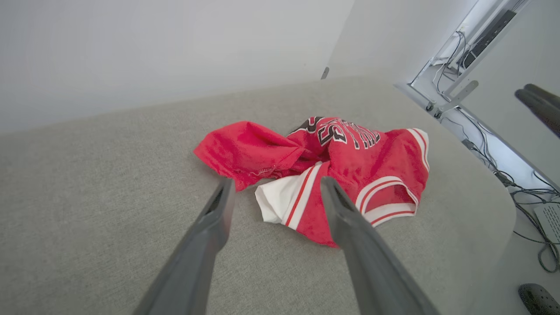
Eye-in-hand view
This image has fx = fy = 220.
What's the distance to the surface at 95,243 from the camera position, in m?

Its depth is about 0.209 meters.

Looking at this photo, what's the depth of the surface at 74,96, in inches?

The surface at 74,96 sits about 15.0 inches away.

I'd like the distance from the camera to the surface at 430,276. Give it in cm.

It's roughly 27.6 centimeters from the lens.

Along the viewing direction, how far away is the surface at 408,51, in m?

About 1.064 meters from the camera.

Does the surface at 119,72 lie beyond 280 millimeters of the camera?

Yep

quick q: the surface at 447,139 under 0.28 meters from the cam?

Nope

